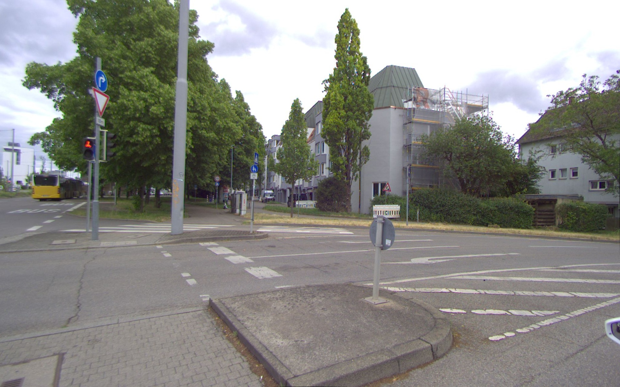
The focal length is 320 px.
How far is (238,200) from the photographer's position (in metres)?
21.9

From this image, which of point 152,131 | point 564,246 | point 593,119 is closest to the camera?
point 564,246

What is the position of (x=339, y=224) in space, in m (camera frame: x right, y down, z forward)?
(1.22, 1.26, 14.39)

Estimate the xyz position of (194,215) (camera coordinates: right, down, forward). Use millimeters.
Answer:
(-6102, 972, 16520)

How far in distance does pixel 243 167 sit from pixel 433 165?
65.4 feet

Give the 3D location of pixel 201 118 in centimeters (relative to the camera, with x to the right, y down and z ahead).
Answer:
(-615, -412, 1761)

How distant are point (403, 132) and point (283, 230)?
2224 centimetres

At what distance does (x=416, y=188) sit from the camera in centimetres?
2518

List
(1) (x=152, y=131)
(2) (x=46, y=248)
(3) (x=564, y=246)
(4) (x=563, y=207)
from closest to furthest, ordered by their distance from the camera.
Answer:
(2) (x=46, y=248)
(3) (x=564, y=246)
(1) (x=152, y=131)
(4) (x=563, y=207)

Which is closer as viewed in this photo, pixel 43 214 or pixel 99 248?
pixel 99 248

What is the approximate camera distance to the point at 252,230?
10.6 metres

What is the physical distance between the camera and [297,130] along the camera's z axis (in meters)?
21.0

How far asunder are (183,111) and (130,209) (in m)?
8.96

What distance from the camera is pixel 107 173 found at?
56.0 ft

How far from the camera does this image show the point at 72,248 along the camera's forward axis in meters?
7.26

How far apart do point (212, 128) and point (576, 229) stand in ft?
72.8

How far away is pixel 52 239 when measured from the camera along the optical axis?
8.02 m

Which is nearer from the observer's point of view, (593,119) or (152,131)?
(152,131)

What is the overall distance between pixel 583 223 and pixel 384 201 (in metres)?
13.8

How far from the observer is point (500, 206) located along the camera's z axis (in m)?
23.1

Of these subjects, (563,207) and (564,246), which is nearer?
(564,246)

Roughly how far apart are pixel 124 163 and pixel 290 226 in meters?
10.6

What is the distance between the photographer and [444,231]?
13.6 metres
